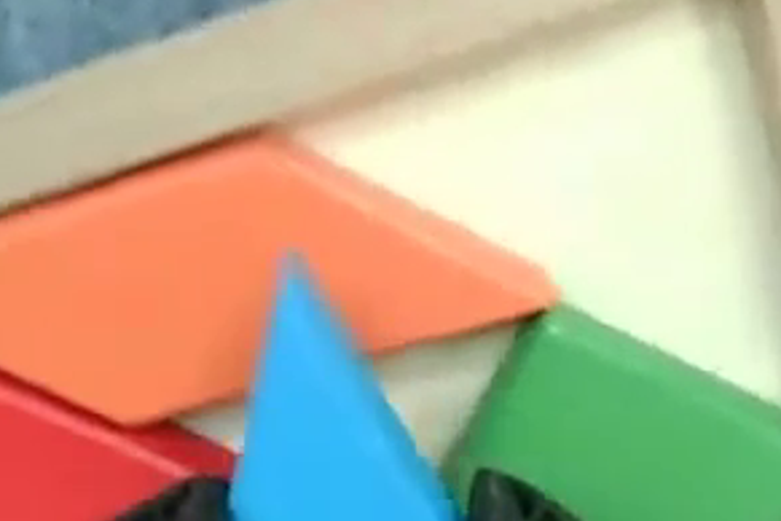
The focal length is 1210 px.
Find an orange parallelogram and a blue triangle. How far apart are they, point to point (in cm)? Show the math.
Orange parallelogram: pixel (143, 272), depth ≈ 12.9 cm
Blue triangle: pixel (326, 463), depth ≈ 11.9 cm
Offset in the image plane ≈ 2.7 cm
Depth offset = 12.9 - 11.9 = 1.0 cm
Straight-line distance = sqrt(offset in the image plane^2 + depth offset^2) = sqrt(2.7^2 + 1.0^2) = 2.9 cm
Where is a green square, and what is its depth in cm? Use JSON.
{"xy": [653, 444], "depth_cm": 13.5}
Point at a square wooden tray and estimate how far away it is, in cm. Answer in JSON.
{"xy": [253, 73], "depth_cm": 12.3}
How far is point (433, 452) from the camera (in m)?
0.142
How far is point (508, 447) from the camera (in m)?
0.135
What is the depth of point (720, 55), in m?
0.125
